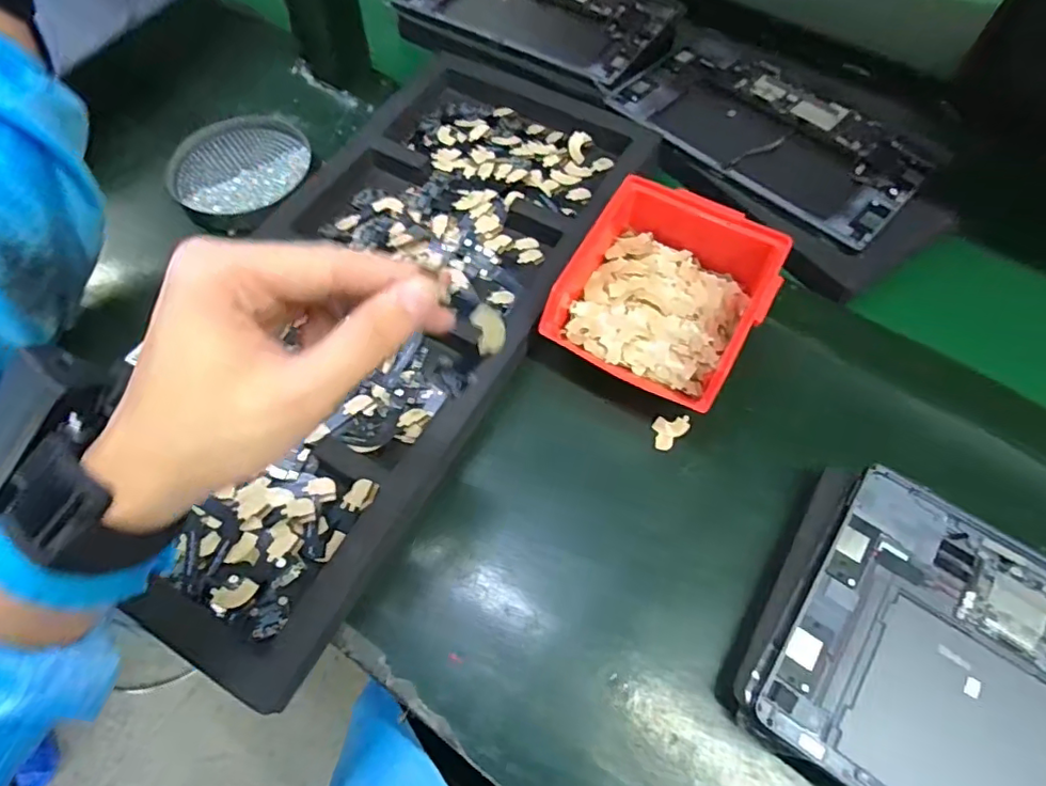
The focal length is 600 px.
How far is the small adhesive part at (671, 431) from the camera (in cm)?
41.1
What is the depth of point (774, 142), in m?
0.525
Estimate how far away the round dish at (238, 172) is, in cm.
51.9
